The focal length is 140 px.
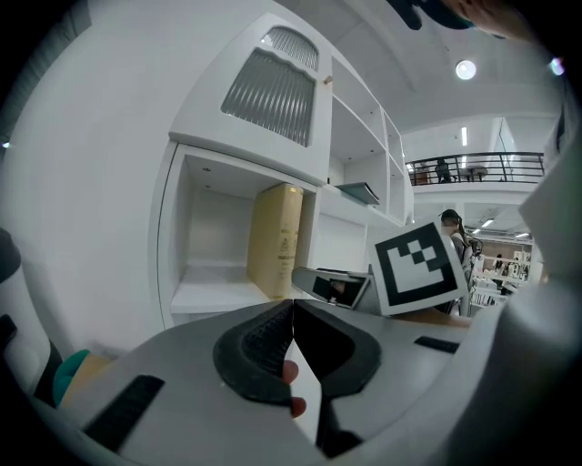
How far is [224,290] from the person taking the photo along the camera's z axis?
0.246 meters

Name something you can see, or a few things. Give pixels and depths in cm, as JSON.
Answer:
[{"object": "book", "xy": [275, 239], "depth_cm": 25.1}]

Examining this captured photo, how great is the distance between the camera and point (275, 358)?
7.5 cm

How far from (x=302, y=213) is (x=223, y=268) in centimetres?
27.6

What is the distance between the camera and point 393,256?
0.303 feet

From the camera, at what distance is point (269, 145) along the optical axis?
0.206 meters

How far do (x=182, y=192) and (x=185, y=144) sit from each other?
80 millimetres

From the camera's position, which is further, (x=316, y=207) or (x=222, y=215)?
(x=222, y=215)

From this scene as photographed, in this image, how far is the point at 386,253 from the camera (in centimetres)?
9.7

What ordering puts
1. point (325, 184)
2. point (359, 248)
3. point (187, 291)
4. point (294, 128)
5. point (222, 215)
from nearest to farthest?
point (187, 291) < point (294, 128) < point (325, 184) < point (222, 215) < point (359, 248)

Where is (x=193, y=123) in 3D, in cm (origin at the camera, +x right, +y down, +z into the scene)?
(-14.2, -15.7, 13.9)

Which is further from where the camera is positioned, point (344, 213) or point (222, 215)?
point (344, 213)

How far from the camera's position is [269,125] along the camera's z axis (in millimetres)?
209

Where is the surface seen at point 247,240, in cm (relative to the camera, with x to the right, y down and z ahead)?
(-14.5, 2.5, 43.3)

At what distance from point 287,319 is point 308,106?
0.393m

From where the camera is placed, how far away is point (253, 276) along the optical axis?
0.319 metres

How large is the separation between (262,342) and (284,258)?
184mm

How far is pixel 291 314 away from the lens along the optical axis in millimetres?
98
